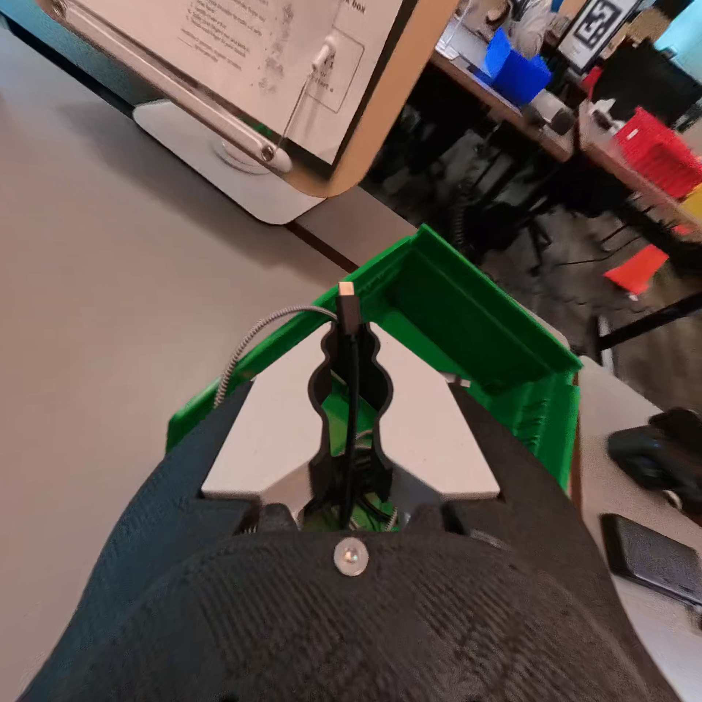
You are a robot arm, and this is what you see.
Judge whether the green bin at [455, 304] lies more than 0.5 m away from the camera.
no

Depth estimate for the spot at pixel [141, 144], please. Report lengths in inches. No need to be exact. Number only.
13

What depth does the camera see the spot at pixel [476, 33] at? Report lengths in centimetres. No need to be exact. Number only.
136

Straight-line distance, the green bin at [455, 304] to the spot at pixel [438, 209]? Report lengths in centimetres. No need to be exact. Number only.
189

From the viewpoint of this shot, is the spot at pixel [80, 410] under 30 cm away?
yes

